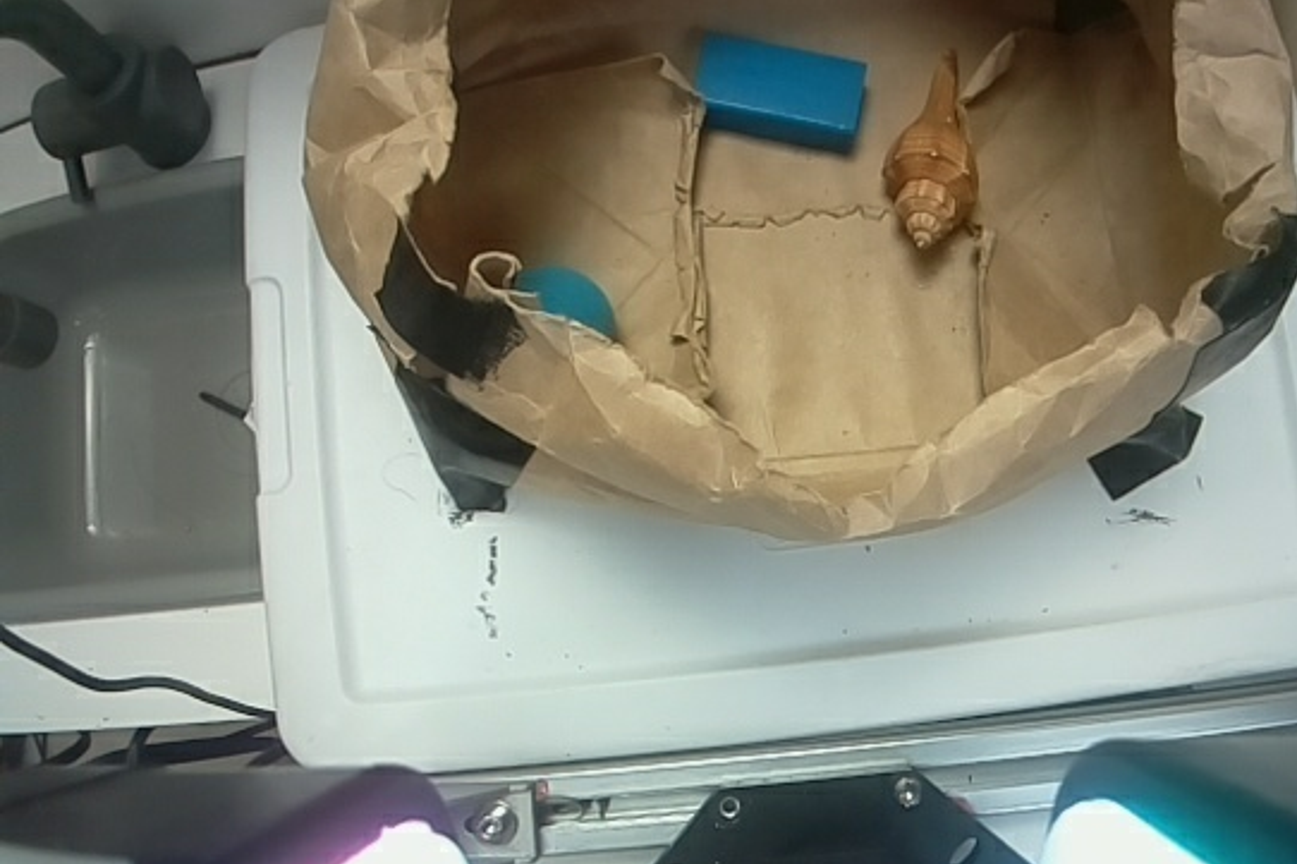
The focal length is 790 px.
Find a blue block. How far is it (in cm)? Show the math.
Location: (781, 89)
Opposite edges: (694, 78), (861, 110)
Size in the image = sqrt((861 - 694)^2 + (110 - 78)^2) = 170 px
True size: about 6.4 cm
Depth = focal length * true size / size in the image = 790 * 6.4 / 170 = 29.7 cm
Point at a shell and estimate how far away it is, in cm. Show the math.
Location: (932, 163)
Opposite edges: (885, 160), (970, 145)
Size in the image = sqrt((970 - 885)^2 + (160 - 145)^2) = 86 px
True size: about 3.0 cm
Depth = focal length * true size / size in the image = 790 * 3.0 / 86 = 27.6 cm
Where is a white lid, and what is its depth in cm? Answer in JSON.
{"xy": [790, 597], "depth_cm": 29.1}
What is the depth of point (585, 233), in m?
0.30
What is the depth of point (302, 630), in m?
0.30
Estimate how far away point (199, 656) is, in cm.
30.7
